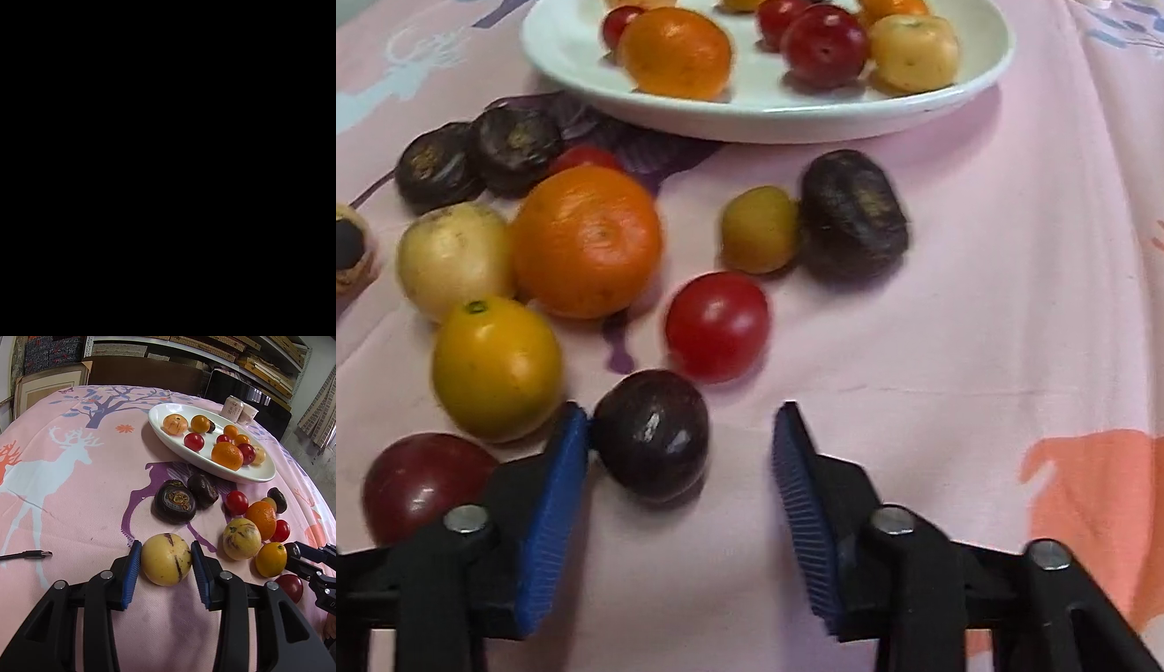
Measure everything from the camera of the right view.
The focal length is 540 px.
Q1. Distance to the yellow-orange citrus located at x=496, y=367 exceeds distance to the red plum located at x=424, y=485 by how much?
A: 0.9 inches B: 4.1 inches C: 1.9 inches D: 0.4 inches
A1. A

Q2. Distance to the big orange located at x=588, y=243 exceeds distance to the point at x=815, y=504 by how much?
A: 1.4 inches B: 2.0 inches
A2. B

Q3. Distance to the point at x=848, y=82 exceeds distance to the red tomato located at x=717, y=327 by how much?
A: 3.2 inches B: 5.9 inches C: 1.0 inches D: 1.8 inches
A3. A

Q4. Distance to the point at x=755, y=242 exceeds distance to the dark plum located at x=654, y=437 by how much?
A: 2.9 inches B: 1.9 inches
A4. B

